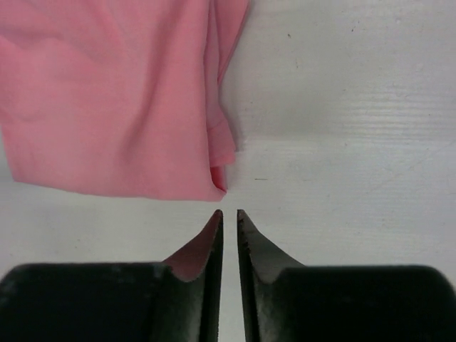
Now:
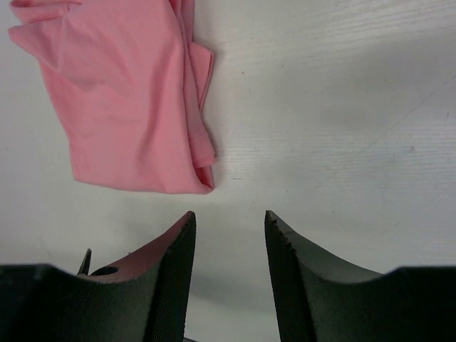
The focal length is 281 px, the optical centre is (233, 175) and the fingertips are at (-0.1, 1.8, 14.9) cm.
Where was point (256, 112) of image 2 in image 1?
[301, 94]
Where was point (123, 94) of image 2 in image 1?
[96, 57]
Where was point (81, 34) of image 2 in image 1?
out of view
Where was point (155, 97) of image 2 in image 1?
[156, 66]
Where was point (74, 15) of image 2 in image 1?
out of view
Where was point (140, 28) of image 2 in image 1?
out of view
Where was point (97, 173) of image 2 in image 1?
[53, 172]
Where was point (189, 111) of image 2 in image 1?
[210, 89]
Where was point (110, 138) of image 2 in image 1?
[73, 123]
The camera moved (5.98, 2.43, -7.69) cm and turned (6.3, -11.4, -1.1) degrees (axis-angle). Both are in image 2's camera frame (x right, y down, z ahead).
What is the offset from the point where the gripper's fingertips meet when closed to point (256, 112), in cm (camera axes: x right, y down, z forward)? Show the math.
Same point in image 1: (301, 94)
Lens distortion: small
Without the rotation = (301, 94) rotated by (-6.3, 11.4, 1.1) degrees = (363, 124)
Parallax in x = 363 - 256 = 107 px
Pixels from centre = 363 - 233 = 130 px
Depth = (focal length * move right - pixels from centre * move ahead) / parallax = (281 * 5.98 - 130 * (-7.69)) / 107 = (1680.38 - (-999.7)) / 107 = 2680.08 / 107 = 25.0 cm
Right of the camera = (x - centre x) * depth / focal length = (256 - 233) * 25.0 / 281 = 2.0 cm
Down from the camera = (y - centre y) * depth / focal length = (112 - 175) * 25.0 / 281 = -5.6 cm
From the fingertips = (right, down, depth) - fingertips = (2.0, -5.6, 25.0) - (-0.1, 1.8, 14.9) = (2.1, -7.4, 10.1) cm
Would the fingertips close on that exact spot? no
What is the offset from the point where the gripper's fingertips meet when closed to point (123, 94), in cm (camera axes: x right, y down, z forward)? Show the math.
Same point in image 1: (96, 57)
Lens distortion: small
Without the rotation = (96, 57) rotated by (-6.3, 11.4, 1.1) degrees = (165, 97)
Parallax in x = 165 - 123 = 42 px
Pixels from centre = 165 - 233 = -68 px
Depth = (focal length * move right - pixels from centre * move ahead) / parallax = (281 * 5.98 - (-68) * (-7.69)) / 42 = (1680.38 - 522.92) / 42 = 1157.46 / 42 = 27.6 cm
Right of the camera = (x - centre x) * depth / focal length = (123 - 233) * 27.6 / 281 = -10.8 cm
Down from the camera = (y - centre y) * depth / focal length = (94 - 175) * 27.6 / 281 = -8.0 cm
From the fingertips = (right, down, depth) - fingertips = (-10.8, -8.0, 27.6) - (-0.1, 1.8, 14.9) = (-10.7, -9.8, 12.7) cm
Would the fingertips close on that exact spot? no
